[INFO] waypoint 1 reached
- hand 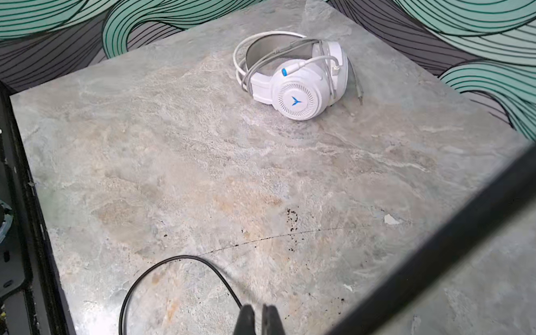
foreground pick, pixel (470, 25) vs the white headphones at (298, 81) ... The white headphones at (298, 81)
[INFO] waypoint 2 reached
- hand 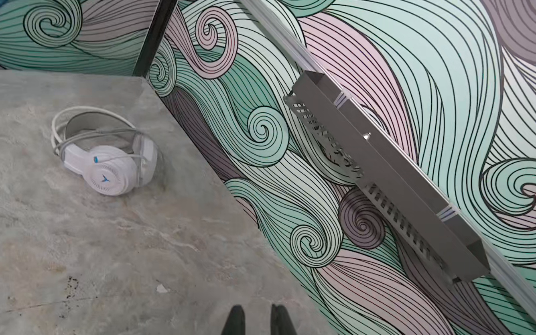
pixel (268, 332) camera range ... 8 centimeters
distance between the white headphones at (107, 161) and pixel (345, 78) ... 50 centimeters
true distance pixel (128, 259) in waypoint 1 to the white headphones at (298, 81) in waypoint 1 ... 33 centimeters
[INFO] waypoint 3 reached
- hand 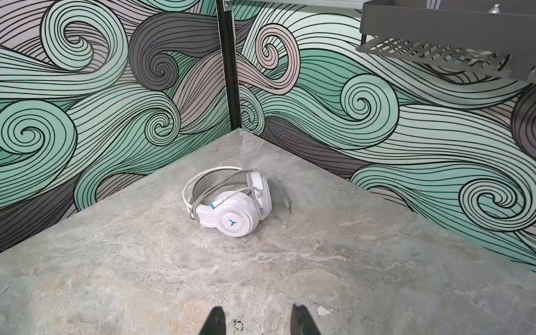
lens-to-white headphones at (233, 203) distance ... 52 centimeters
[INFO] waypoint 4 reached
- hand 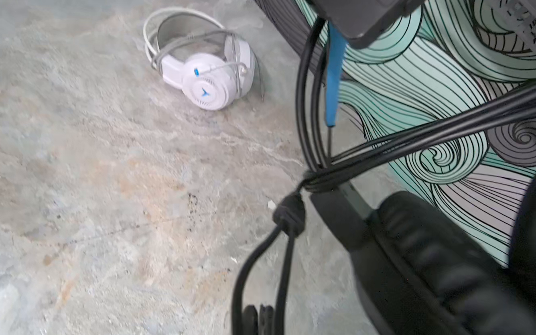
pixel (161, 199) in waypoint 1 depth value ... 39 centimeters
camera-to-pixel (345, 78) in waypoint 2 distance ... 59 centimeters
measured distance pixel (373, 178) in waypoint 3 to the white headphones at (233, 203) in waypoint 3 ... 37 centimeters
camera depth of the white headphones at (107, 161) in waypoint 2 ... 48 centimeters
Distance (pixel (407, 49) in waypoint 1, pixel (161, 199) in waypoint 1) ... 59 centimeters
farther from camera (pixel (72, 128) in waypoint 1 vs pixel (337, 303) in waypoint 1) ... Pixel (72, 128) in waypoint 1
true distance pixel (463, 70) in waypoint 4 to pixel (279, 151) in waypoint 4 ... 35 centimeters
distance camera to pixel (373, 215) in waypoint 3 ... 61 centimeters
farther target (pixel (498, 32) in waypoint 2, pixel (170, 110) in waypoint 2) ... Pixel (170, 110) in waypoint 2
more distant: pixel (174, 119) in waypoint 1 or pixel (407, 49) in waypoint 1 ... Pixel (407, 49) in waypoint 1
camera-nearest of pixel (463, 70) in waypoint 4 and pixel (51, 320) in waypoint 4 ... Pixel (51, 320) in waypoint 4
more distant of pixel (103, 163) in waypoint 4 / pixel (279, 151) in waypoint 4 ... Pixel (279, 151) in waypoint 4
